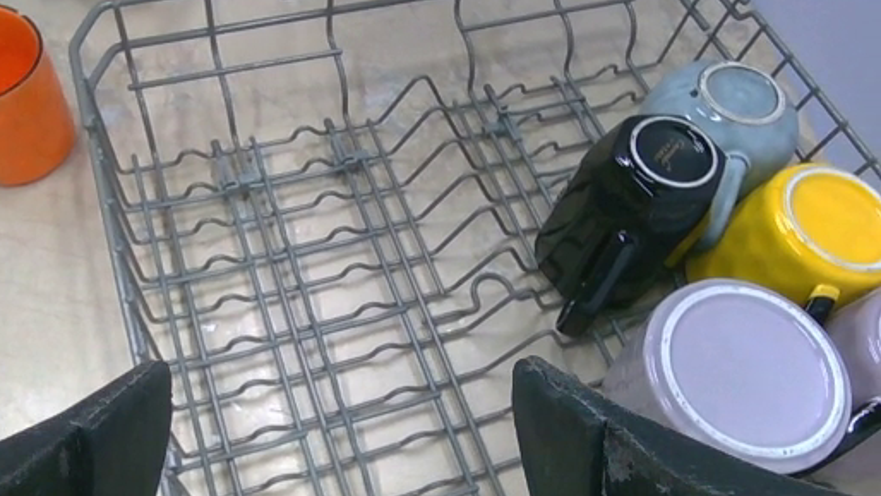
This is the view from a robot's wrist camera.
<question>The black cup at x=633, y=205: how wide?</question>
<answer>7.1 centimetres</answer>
<question>Please estimate the real-world length of the black cup at x=633, y=205, taking its longest visible dimension.</question>
<answer>13.4 centimetres</answer>
<question>What's the camera's distance to the black cup at x=633, y=205?</question>
<answer>35.6 centimetres</answer>
<question>Estimate the camera's range to the dish rack.</question>
<answer>48.3 centimetres</answer>
